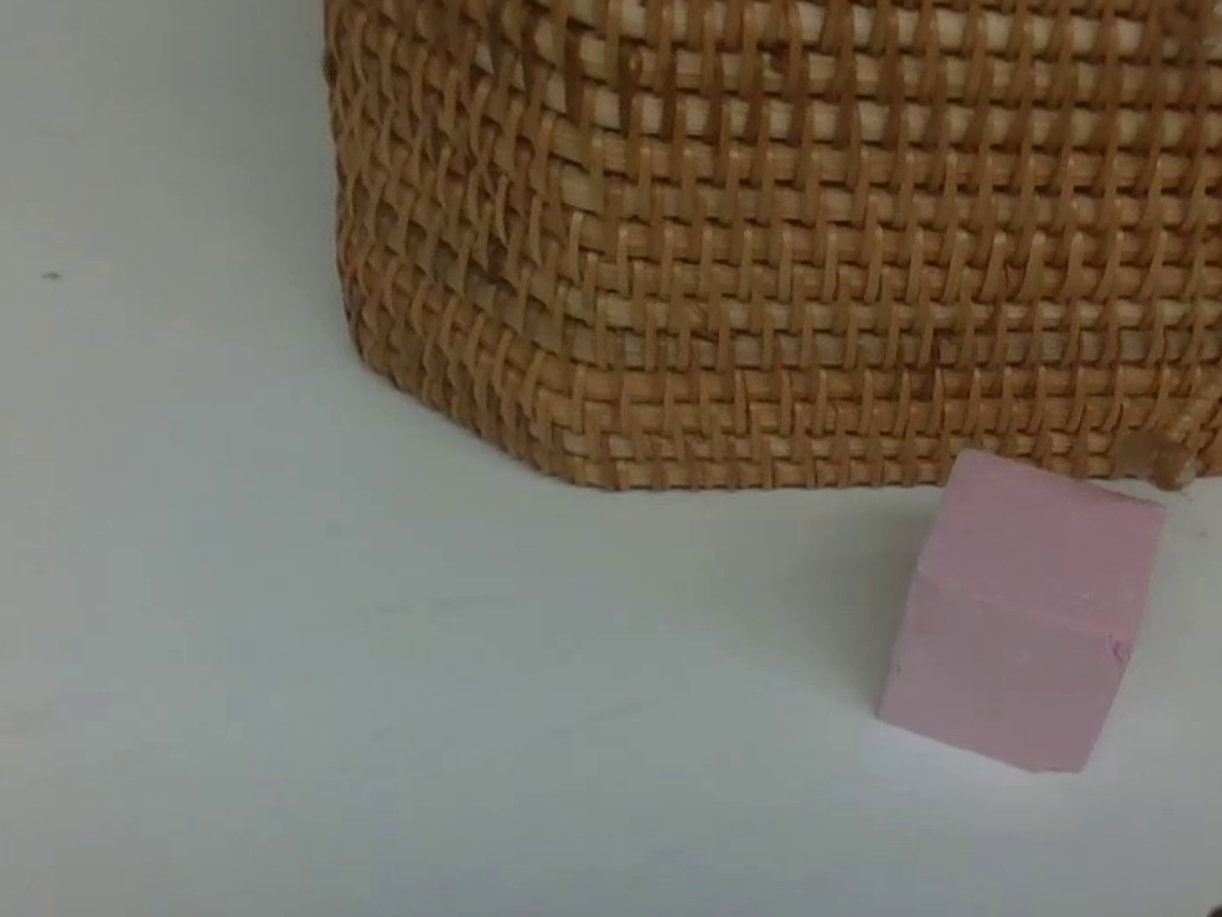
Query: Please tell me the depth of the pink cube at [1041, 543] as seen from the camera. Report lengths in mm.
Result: Looks like 253 millimeters.
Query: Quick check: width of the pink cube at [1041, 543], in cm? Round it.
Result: 3 centimeters wide.
